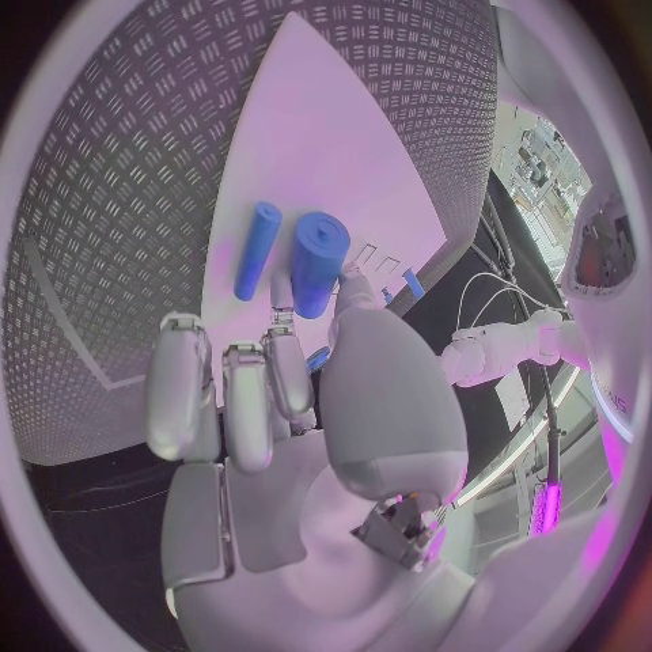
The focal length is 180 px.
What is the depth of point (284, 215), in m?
0.099
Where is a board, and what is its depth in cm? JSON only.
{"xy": [340, 136], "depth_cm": 7.7}
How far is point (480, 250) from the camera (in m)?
0.547
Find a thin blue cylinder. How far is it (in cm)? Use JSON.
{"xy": [257, 250], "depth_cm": 8.7}
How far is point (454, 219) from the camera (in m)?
0.245
